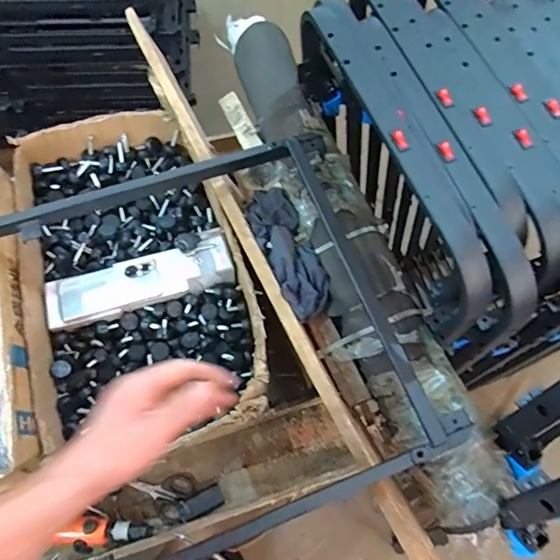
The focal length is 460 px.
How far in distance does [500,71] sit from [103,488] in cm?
65.8

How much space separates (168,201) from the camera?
85.2cm

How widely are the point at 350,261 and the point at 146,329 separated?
1.139 feet

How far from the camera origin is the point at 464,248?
0.486m

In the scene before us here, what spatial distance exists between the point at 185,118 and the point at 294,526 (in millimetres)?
1081

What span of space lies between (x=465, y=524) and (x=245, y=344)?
0.390 meters

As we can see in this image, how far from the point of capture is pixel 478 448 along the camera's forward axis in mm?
573

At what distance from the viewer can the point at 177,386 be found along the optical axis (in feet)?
1.399

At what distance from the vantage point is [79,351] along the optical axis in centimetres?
73.3

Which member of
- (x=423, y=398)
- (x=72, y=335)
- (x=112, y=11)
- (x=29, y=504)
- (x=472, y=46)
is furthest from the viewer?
(x=112, y=11)

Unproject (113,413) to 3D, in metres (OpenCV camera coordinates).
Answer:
(-0.145, 0.117, 0.397)

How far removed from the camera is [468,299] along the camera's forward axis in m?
0.496

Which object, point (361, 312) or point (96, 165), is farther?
point (96, 165)

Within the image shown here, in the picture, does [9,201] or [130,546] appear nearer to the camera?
[130,546]

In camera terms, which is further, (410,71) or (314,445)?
(314,445)

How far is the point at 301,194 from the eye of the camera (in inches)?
28.20

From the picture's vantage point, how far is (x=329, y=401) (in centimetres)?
60.4

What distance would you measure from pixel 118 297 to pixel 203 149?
28.4cm

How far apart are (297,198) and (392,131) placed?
22.7 centimetres

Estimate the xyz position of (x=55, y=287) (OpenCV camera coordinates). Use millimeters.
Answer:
(-369, 12, 749)

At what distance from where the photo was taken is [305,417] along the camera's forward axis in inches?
31.75

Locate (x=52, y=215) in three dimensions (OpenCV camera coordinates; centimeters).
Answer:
(-31.8, -9.1, 63.9)

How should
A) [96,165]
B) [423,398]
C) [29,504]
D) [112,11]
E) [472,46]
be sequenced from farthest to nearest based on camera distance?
[112,11]
[96,165]
[472,46]
[423,398]
[29,504]
